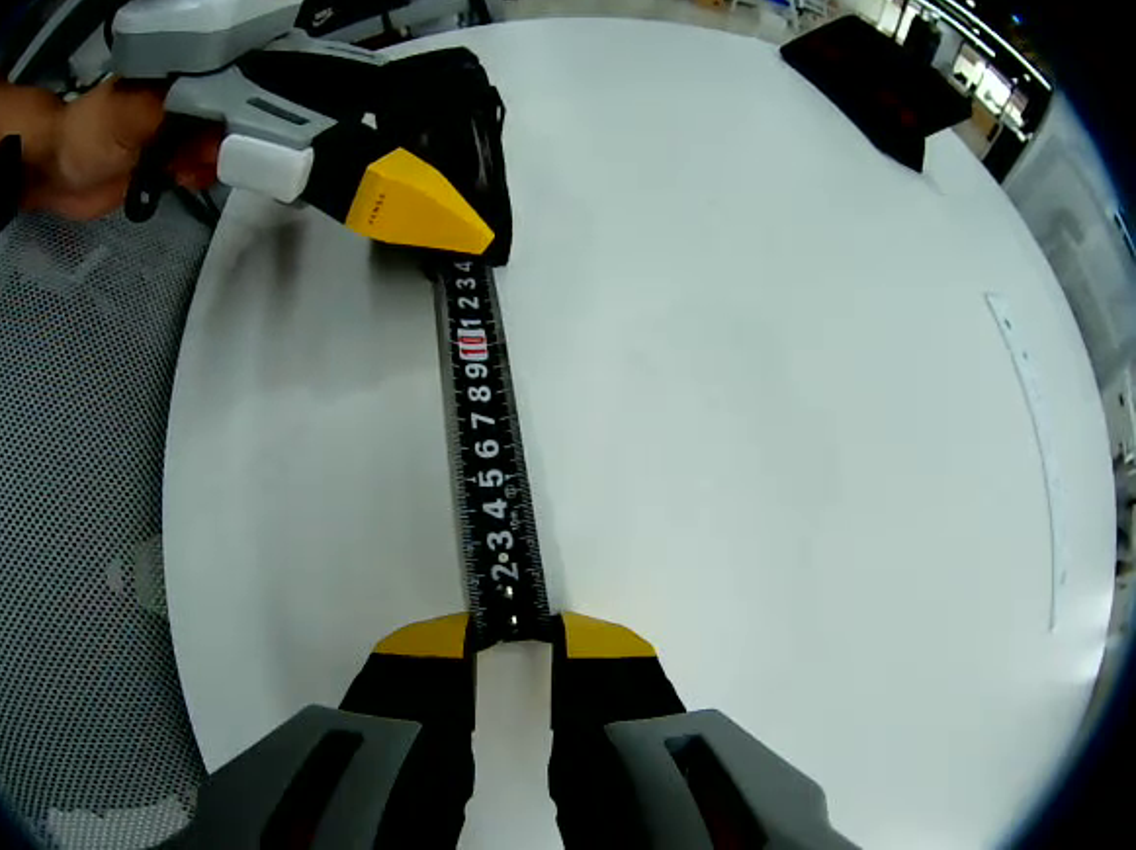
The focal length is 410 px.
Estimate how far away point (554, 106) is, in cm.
21.8
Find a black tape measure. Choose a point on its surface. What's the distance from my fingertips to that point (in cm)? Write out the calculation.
Where the fingertips would meet: at (527, 598), depth: about 12.5 cm
Black tape measure: at (507, 604), depth: about 10.5 cm
Ahead = object depth - fingertip depth = 10.5 - 12.5 = -2.0 cm
Right of the fingertips: about -0.6 cm
Down from the fingertips: about -0.8 cm
Straight-line distance = sqrt(ahead^2 + right^2 + down^2) = sqrt((-2.0)^2 + (-0.6)^2 + (-0.8)^2) = 2.2 cm
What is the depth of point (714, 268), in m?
0.165
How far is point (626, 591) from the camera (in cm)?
12.6
